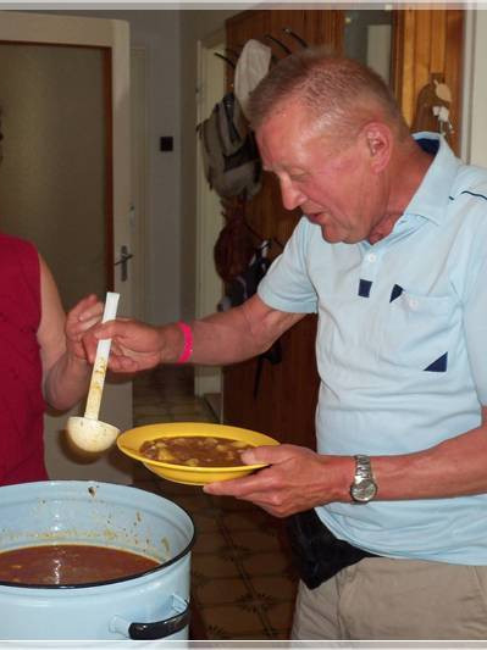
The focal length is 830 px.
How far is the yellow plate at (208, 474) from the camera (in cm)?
138.7
